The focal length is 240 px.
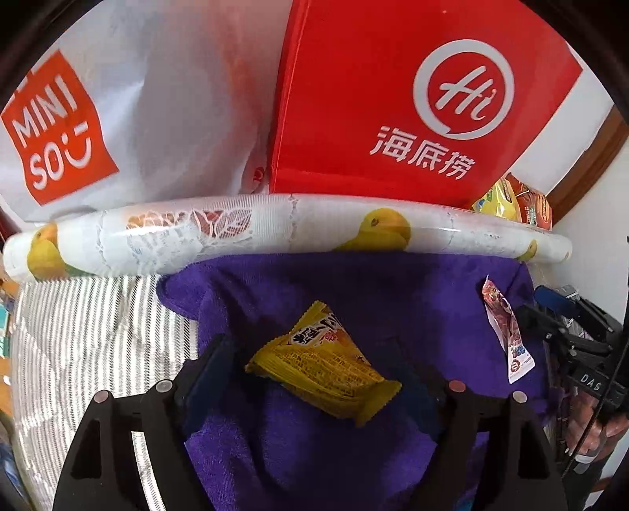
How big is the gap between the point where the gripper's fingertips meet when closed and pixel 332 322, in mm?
17

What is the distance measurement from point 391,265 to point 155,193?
0.17m

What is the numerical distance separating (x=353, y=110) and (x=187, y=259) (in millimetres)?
135

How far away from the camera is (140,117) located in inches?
2.95

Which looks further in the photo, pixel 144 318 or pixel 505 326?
pixel 505 326

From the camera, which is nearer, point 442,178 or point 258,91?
point 258,91

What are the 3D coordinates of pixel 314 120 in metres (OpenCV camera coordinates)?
(0.003, -0.094, 0.129)

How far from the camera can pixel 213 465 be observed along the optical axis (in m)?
0.09

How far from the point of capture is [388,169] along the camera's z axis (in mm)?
169

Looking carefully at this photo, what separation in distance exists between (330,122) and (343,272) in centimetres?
10.1

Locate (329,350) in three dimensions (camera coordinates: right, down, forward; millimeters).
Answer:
(9, 40, 119)

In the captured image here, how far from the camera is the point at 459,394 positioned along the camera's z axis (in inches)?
2.56

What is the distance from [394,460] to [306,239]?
0.561 feet

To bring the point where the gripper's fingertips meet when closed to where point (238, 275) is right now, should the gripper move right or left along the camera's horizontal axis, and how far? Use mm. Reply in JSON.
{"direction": "left", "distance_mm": 43}

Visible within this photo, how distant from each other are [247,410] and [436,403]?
0.339 ft

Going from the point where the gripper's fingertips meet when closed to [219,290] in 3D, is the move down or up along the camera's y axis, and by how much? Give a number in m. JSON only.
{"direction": "up", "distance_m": 0.025}

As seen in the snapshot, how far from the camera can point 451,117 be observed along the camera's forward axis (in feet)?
0.39

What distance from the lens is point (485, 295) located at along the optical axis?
20.0cm

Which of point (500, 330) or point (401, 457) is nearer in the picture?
point (401, 457)

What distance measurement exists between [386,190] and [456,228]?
67mm

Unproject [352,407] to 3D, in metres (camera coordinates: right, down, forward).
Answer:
(0.022, 0.070, 0.111)

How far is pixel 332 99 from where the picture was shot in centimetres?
11.5

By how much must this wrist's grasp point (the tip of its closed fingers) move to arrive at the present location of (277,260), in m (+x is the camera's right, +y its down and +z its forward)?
(-0.020, -0.042, 0.015)

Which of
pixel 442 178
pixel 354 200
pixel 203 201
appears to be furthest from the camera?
pixel 442 178

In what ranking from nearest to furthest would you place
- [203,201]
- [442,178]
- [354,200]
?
[203,201]
[354,200]
[442,178]

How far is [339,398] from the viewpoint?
0.355 ft

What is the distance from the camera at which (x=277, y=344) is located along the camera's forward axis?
131 millimetres
